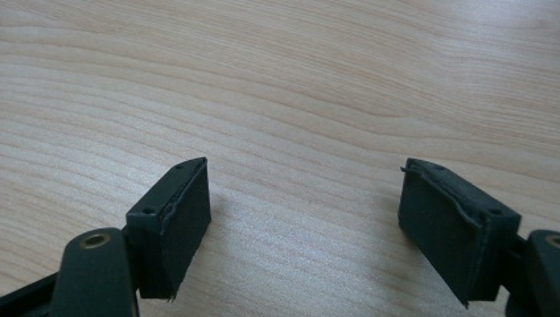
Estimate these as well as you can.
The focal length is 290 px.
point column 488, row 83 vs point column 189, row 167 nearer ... Point column 189, row 167
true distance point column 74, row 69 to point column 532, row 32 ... 9 in
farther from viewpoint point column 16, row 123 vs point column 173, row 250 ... Point column 16, row 123
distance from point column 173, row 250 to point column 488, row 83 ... 6 in
